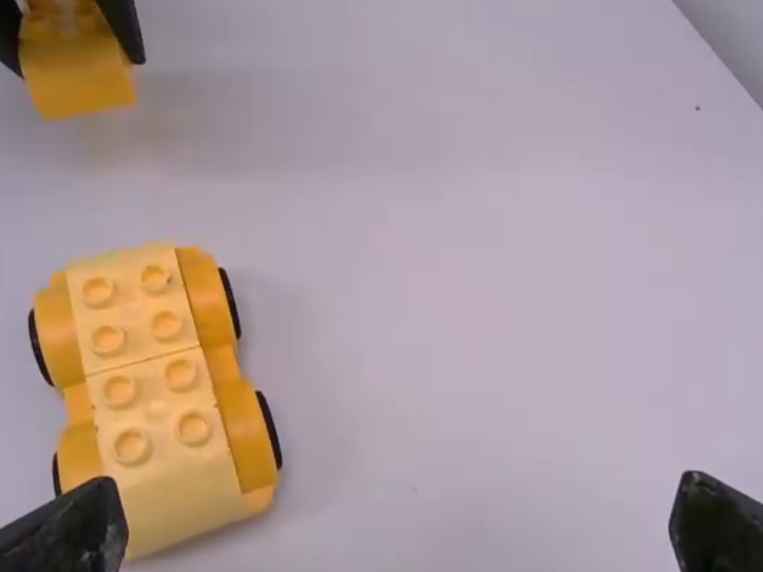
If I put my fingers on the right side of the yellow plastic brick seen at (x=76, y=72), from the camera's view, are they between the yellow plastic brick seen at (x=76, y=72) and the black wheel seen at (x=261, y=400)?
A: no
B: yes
B
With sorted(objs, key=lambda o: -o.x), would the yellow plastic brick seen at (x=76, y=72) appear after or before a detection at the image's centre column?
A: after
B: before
A
